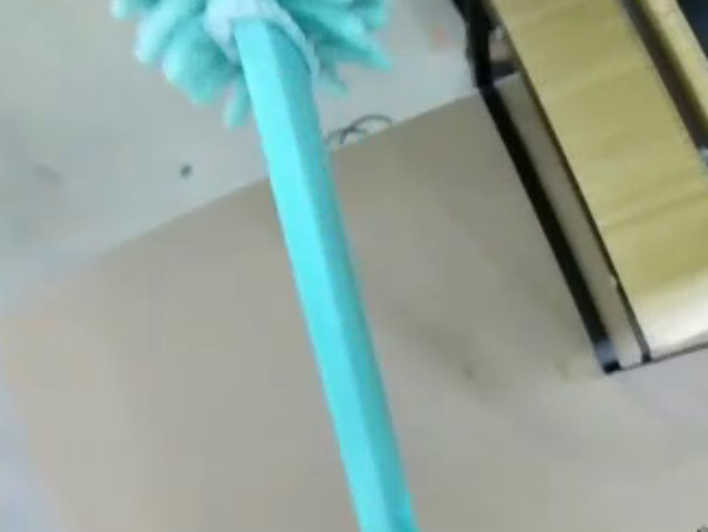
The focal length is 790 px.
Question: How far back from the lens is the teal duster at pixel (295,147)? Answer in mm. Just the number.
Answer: 194

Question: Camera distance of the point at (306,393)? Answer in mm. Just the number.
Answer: 504

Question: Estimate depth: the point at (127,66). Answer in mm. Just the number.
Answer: 1586

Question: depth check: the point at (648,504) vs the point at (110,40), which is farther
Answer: point at (110,40)

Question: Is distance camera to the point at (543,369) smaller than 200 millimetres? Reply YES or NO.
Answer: NO

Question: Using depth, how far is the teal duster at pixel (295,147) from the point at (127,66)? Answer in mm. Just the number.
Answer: 1518

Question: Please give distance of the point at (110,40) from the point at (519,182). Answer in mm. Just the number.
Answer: 1345

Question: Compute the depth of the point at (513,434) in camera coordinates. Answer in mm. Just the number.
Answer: 476

